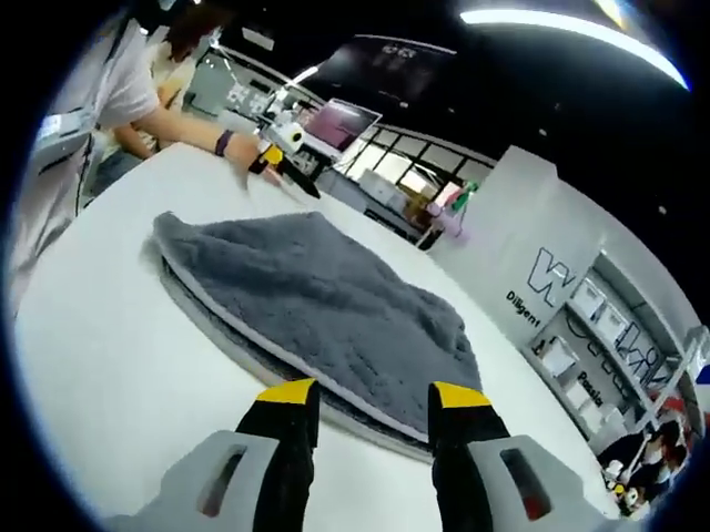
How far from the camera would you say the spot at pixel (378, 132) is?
Roughly 533.1 cm from the viewpoint.
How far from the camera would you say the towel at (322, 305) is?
Roughly 19.1 cm from the viewpoint.
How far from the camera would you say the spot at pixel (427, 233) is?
Roughly 263.2 cm from the viewpoint.
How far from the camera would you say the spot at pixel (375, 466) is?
Roughly 11.0 cm from the viewpoint.
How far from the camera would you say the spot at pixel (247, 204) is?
Roughly 29.8 cm from the viewpoint.
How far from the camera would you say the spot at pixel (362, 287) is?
Roughly 27.7 cm from the viewpoint.
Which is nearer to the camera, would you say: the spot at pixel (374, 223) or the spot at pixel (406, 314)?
The spot at pixel (406, 314) is nearer.
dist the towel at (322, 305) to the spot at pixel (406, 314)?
I get 13.9 cm.
